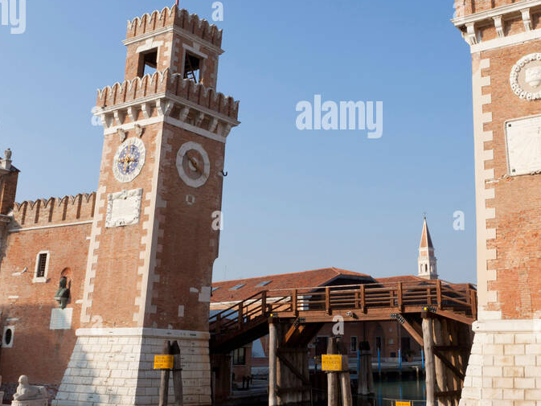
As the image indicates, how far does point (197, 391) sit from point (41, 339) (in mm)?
8215

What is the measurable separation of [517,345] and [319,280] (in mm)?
34811

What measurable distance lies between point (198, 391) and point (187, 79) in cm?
1323

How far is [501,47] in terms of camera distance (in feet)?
58.4

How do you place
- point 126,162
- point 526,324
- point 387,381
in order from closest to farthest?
point 526,324 < point 126,162 < point 387,381

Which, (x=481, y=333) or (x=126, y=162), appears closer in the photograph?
(x=481, y=333)

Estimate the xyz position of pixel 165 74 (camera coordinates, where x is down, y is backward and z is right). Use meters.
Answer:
(-5.55, -27.20, -4.46)

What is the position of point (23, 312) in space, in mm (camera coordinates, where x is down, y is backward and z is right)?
(5007, -31263, -11396)

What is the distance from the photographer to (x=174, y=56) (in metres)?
28.4

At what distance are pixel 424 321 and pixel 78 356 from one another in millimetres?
14139

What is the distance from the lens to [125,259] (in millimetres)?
26589

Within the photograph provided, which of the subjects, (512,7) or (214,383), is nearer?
(512,7)

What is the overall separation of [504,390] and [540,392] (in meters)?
0.86

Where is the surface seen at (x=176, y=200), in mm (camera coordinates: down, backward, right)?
(-153, -27088, -3893)

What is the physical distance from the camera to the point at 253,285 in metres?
57.0

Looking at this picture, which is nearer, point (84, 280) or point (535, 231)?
point (535, 231)

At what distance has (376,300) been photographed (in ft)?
78.0

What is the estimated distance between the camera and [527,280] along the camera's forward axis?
628 inches

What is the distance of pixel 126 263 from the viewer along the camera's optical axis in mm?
26500

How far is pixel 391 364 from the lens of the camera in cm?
6998

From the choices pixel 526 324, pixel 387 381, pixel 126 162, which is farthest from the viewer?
pixel 387 381

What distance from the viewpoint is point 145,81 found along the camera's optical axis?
27663mm

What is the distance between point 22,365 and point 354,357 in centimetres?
4186
